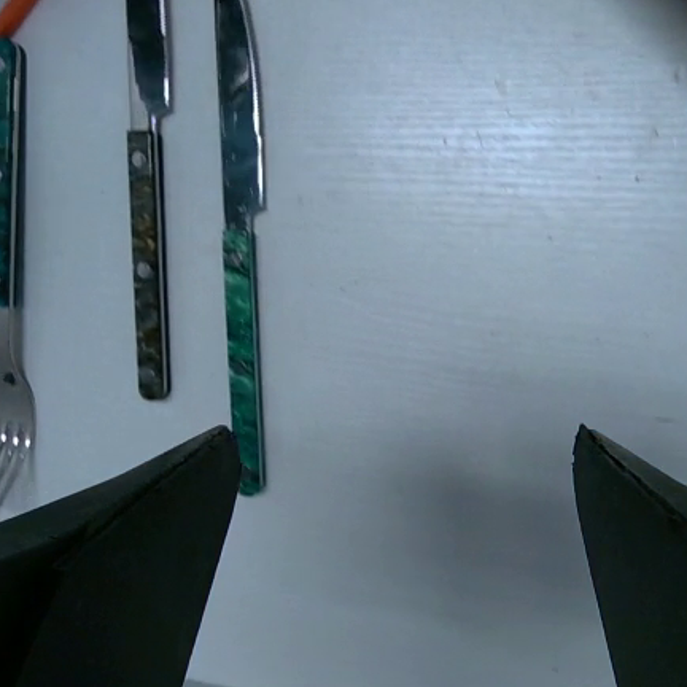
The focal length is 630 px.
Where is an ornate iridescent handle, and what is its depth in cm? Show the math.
Pixel: (5, 86)
Endpoints: (2, 306), (6, 39)
Size in the image = sqrt((6 - 2)^2 + (306 - 39)^2) = 267 px
Physical size ≈ 11.4 cm
Distance = focal length * physical size / size in the image = 630 * 11.4 / 267 = 26.9 cm
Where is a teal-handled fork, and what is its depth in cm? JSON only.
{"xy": [8, 441], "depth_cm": 30.0}
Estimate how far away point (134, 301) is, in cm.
27.1
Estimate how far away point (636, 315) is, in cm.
24.1
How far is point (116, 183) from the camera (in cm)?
27.0
